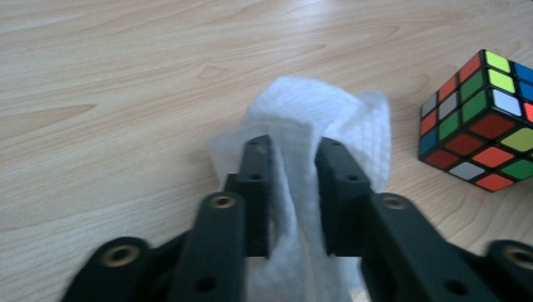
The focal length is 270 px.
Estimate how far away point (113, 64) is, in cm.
17.3
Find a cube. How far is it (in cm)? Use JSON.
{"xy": [477, 113], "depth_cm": 14.7}
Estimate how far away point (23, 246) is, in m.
0.11
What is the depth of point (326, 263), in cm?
8.1
